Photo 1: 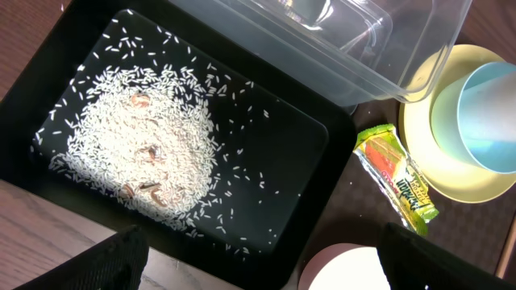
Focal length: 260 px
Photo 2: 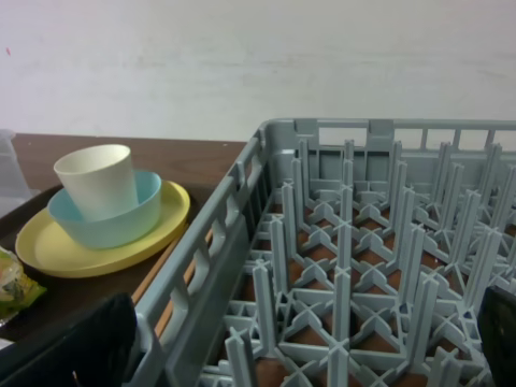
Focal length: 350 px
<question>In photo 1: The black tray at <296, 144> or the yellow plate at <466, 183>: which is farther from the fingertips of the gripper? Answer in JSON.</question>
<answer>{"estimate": "yellow plate"}</answer>
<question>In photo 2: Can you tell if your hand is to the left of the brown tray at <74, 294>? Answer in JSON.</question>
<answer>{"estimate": false}</answer>
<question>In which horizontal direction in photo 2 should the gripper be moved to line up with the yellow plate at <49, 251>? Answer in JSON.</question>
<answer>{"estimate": "left"}</answer>
